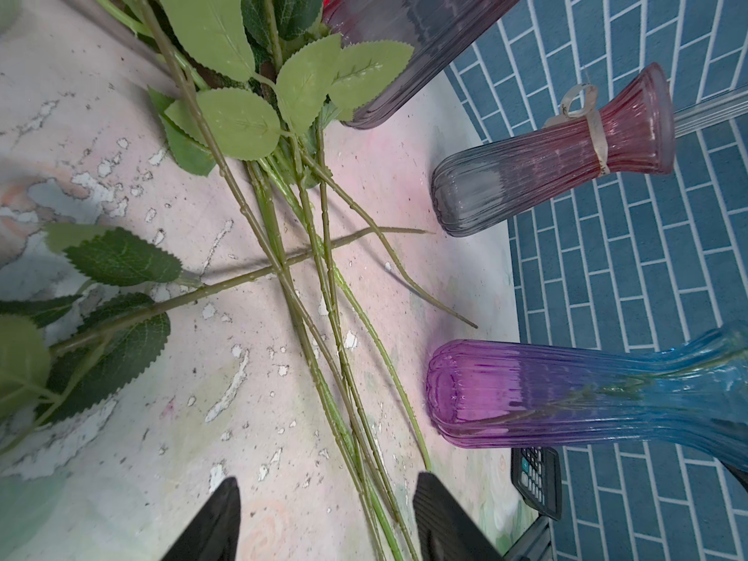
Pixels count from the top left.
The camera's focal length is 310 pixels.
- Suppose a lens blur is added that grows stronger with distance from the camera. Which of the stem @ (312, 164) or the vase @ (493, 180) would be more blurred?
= the vase
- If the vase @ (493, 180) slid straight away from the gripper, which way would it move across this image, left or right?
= right
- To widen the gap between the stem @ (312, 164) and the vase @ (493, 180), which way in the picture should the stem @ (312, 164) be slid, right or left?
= left
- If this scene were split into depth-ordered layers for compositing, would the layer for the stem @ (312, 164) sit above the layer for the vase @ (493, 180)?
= yes
